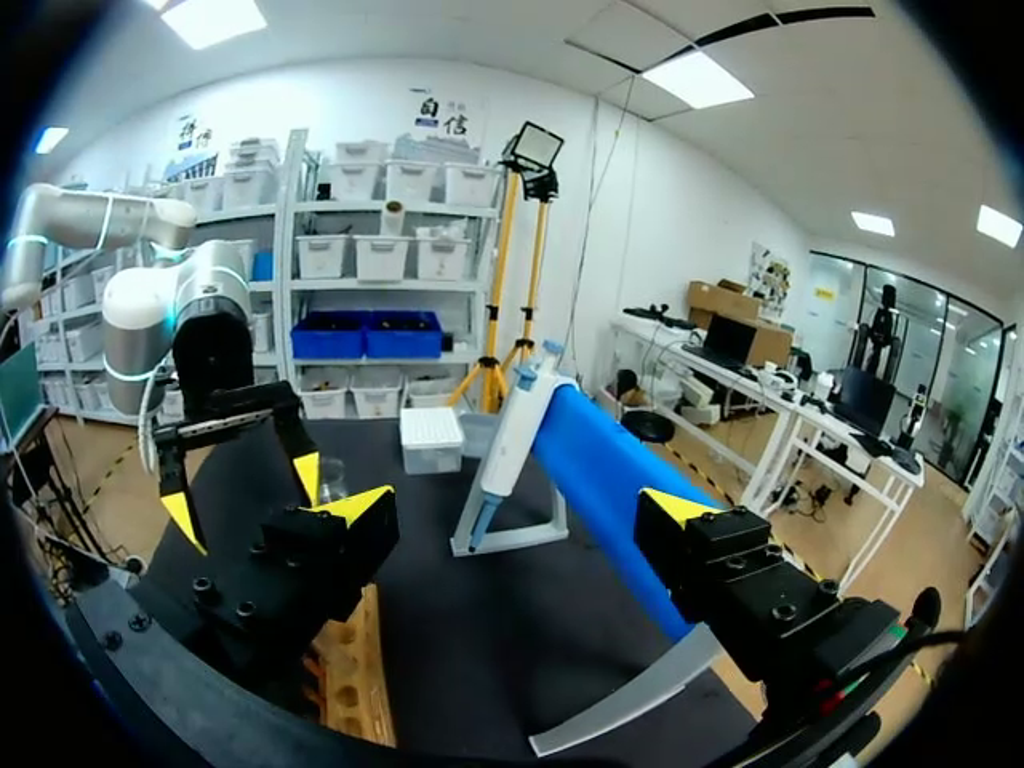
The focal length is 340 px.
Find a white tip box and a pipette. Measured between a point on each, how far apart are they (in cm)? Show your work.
White tip box: pixel (429, 440), depth ~ 54.0 cm
Pipette: pixel (516, 423), depth ~ 27.6 cm
Offset in the image plane ~ 16.2 cm
Depth offset = 54.0 - 27.6 = 26.4 cm
Total distance = sqrt(offset in the image plane**2 + depth offset**2) = sqrt(16.2**2 + 26.4**2) = 31.0 cm
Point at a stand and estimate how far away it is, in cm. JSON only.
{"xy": [559, 520], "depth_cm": 43.3}
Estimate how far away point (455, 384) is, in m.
2.276
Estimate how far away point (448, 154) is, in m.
1.913
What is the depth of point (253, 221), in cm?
147.1
